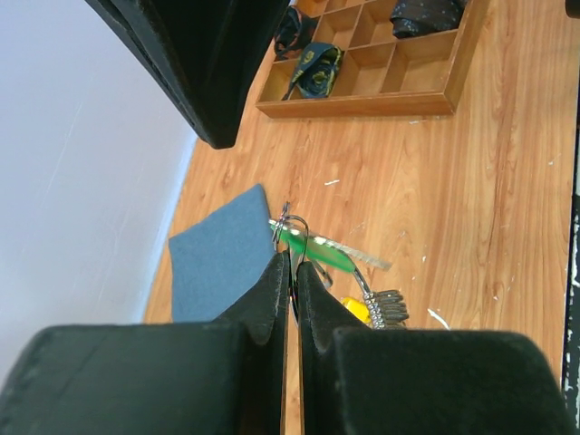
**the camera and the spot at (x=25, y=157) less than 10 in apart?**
Nope.

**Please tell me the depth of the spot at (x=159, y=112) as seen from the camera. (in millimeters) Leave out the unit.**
788

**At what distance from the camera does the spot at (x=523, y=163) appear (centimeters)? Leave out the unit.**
38.4

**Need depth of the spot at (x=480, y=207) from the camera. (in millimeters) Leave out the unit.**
398

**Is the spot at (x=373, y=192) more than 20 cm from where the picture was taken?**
Yep.

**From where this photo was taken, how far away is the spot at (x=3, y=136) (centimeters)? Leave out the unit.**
58.4

